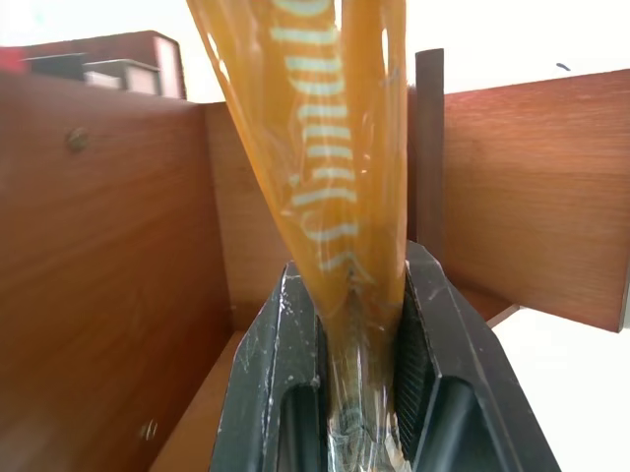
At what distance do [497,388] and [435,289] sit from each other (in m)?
0.019

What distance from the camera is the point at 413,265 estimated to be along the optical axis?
0.073 metres

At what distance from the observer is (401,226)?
0.197ft

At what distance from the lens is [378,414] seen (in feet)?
0.228

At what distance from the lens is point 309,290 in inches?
2.51

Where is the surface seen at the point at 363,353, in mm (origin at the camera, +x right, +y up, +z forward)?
(8, -20, 66)

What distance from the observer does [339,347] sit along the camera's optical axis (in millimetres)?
65

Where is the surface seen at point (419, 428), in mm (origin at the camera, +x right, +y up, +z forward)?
(17, -31, 62)

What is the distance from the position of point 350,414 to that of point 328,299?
2.3cm

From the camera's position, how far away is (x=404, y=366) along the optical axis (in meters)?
0.066

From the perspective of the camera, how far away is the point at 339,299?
6.2 cm

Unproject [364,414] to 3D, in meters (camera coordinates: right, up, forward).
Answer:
(0.009, -0.032, 0.069)

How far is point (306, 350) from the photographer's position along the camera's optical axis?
0.198 ft

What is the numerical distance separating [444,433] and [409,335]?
0.016 metres

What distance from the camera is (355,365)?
0.218 ft
